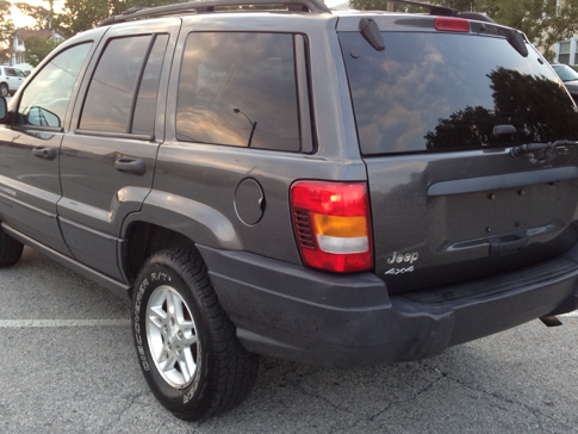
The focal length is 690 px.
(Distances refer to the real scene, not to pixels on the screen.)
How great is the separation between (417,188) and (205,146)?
3.07 ft

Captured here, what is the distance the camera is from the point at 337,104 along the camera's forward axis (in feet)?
8.48

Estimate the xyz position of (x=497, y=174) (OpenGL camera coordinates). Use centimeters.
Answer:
(87, 18, -289)

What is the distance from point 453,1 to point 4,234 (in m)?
36.9

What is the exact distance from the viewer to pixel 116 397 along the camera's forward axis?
332 centimetres

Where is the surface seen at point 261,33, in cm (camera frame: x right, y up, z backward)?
(-12, 77, -293)

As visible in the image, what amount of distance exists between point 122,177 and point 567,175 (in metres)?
2.11

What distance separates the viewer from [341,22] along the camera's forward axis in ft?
9.04

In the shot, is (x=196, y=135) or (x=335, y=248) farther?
(x=196, y=135)

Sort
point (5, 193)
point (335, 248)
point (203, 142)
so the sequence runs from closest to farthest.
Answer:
point (335, 248) → point (203, 142) → point (5, 193)

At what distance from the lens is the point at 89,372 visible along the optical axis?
11.8 feet

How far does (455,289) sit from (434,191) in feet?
1.50

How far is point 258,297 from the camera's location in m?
2.68

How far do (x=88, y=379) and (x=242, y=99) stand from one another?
1.68 m

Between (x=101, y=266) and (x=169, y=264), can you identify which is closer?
(x=169, y=264)

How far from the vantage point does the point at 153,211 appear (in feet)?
10.3

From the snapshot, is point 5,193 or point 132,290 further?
point 5,193

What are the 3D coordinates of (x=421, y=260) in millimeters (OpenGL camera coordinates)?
(514, -169, -2692)

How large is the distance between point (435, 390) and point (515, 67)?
161cm

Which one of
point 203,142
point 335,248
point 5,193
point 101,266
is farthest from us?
point 5,193

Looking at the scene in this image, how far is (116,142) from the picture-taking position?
3.49 meters

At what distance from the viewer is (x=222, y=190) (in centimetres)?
281

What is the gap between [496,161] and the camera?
2892mm
